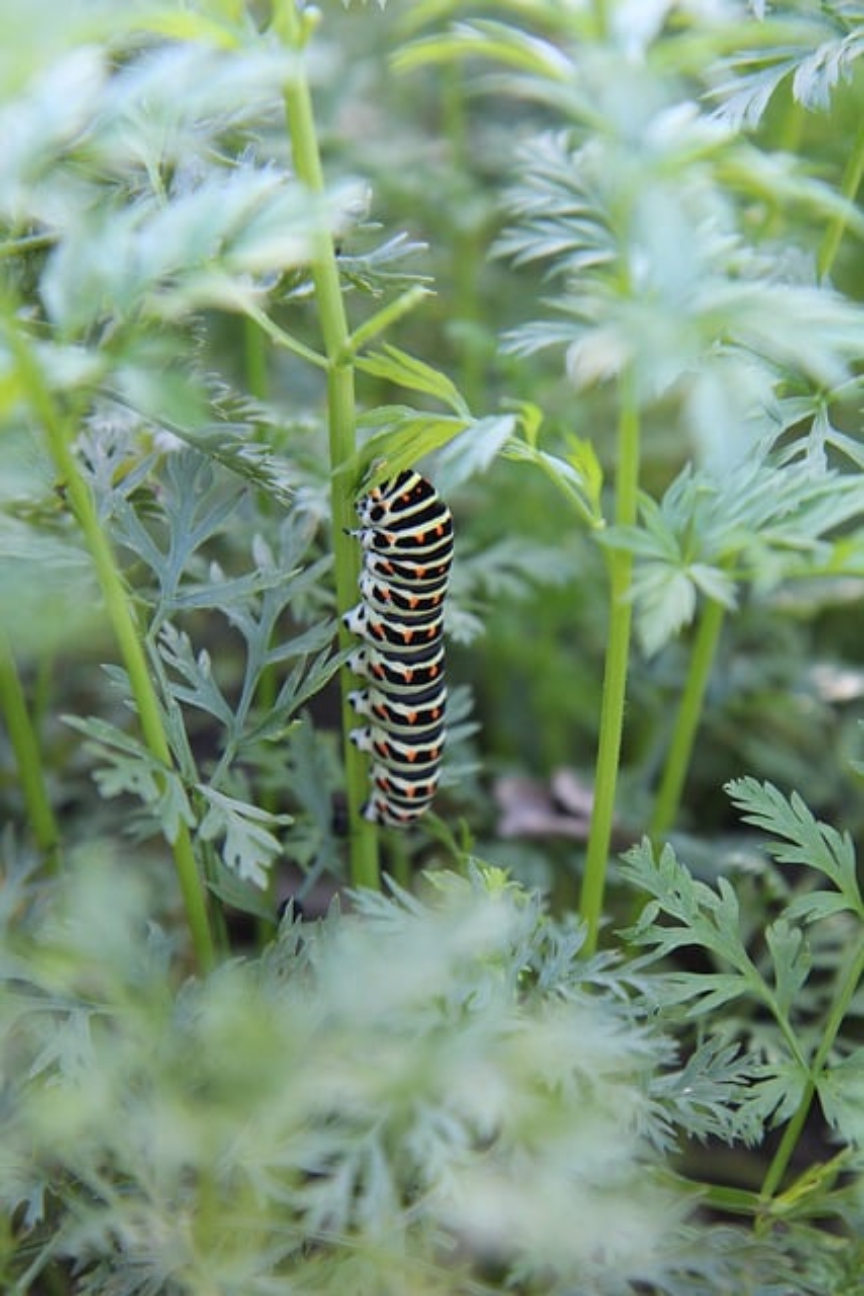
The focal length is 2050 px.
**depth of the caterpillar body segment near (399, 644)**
Approx. 9.4 in.

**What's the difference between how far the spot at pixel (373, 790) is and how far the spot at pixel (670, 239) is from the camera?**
Approx. 3.2 in.

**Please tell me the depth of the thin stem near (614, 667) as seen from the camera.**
Approx. 8.7 in.

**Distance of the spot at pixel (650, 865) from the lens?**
Approx. 9.1 in.

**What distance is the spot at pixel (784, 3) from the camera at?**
Approx. 9.5 in.

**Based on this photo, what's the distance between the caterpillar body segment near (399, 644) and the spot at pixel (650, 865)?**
Approx. 1.5 in.

